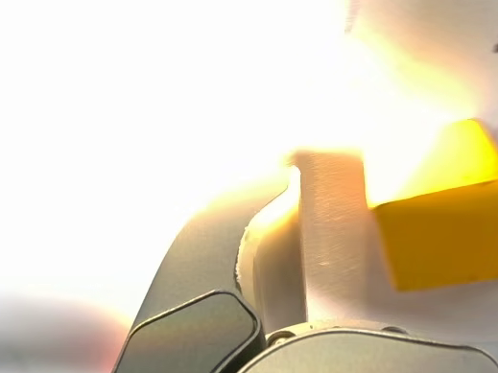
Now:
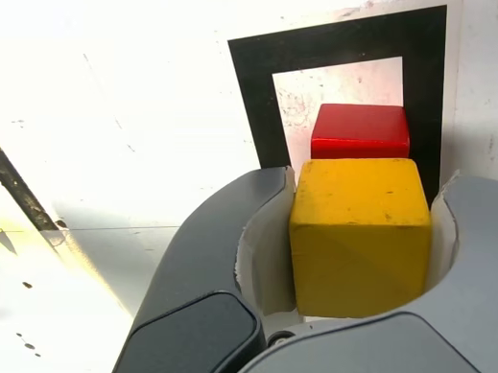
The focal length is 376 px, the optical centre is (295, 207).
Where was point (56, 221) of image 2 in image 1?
out of view
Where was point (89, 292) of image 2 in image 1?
out of view
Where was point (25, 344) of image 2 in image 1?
out of view
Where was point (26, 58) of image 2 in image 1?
out of view
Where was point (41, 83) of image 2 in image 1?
out of view
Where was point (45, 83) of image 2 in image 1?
out of view
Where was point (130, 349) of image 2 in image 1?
on the gripper
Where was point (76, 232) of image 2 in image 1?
out of view
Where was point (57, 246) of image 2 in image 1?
out of view
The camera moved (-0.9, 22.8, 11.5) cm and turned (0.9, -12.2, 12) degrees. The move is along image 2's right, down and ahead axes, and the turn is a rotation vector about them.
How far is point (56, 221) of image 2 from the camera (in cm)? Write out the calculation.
Same point in image 1: out of view, so can't triangulate
Estimated depth ≈ 27.3 cm
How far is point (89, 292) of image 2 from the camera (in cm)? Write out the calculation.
Same point in image 1: out of view, so can't triangulate
Estimated depth ≈ 32.2 cm
